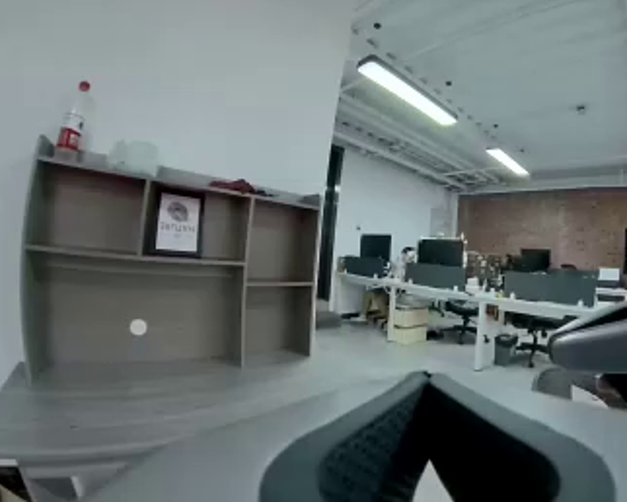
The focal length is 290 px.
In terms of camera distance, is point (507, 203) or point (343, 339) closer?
point (343, 339)

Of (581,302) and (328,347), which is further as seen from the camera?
(328,347)

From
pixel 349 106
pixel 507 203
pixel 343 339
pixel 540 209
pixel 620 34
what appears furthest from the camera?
pixel 507 203

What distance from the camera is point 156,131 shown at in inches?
36.64

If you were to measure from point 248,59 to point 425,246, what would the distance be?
105.85 inches

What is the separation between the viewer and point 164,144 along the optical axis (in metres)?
0.948

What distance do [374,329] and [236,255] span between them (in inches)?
129.03

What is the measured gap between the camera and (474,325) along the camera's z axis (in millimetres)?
3531

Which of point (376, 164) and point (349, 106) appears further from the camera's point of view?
point (376, 164)

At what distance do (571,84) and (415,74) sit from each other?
1569 millimetres

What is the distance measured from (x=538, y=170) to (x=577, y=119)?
1.595 m

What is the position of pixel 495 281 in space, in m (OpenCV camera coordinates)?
(1.778, 0.336, 2.541)

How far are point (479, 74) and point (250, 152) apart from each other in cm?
245.4

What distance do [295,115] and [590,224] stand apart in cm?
478.1

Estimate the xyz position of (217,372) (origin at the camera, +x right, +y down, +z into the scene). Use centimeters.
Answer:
(-31.4, 37.6, 93.7)

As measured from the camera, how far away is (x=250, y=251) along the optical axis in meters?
1.125

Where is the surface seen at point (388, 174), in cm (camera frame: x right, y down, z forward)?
(121.1, -129.9, 472.8)

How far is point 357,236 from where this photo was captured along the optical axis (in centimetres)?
451.7

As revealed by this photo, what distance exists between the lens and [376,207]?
4.660 metres

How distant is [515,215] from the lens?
14.148ft

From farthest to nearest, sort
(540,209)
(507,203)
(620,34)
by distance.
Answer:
(507,203) → (540,209) → (620,34)

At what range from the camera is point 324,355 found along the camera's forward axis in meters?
1.133

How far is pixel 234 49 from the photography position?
1014mm
